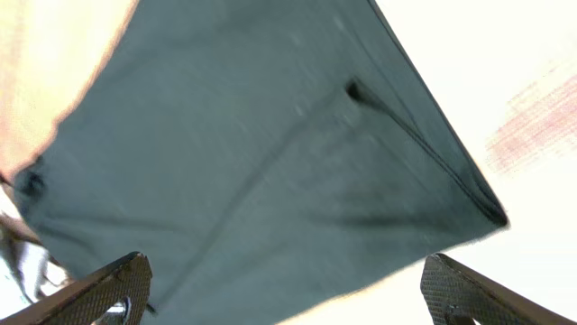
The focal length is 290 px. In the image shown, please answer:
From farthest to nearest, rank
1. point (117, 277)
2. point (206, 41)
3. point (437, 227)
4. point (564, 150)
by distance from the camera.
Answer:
1. point (206, 41)
2. point (437, 227)
3. point (564, 150)
4. point (117, 277)

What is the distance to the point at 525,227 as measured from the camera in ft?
0.593

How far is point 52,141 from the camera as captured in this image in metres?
0.443

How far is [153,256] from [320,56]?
0.333m

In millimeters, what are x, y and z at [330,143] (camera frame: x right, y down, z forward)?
(35, -14, 230)

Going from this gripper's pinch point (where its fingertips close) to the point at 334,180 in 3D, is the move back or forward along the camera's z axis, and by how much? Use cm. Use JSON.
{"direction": "forward", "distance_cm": 14.1}

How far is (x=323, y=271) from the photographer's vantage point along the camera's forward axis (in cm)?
26.1

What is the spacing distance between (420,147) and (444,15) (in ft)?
0.269

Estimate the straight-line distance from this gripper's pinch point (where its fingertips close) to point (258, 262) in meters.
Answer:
0.214

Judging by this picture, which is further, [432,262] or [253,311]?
[253,311]

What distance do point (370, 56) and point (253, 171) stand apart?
14.0 cm

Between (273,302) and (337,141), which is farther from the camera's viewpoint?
(273,302)

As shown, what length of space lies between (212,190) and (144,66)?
5.93 inches

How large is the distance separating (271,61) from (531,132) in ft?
0.592

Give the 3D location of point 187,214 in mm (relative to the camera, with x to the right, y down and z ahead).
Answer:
(-111, 60, 331)

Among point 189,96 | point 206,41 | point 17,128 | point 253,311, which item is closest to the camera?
point 206,41

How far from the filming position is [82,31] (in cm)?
34.5

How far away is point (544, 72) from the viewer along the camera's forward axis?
6.27 inches

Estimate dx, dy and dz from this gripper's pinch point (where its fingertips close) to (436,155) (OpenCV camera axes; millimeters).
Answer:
(101, -39, 101)

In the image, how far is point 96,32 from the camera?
333mm

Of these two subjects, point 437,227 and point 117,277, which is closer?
point 117,277

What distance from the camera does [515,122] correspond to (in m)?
0.171

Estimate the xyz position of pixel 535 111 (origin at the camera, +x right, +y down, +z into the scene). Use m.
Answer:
(0.142, -0.028, 0.165)

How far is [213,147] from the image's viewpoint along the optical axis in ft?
0.950

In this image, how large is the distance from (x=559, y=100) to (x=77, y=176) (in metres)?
0.540

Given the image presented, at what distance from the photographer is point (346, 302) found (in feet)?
0.843

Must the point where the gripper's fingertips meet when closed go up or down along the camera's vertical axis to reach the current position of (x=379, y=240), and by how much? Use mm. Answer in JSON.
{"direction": "down", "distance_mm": 27}
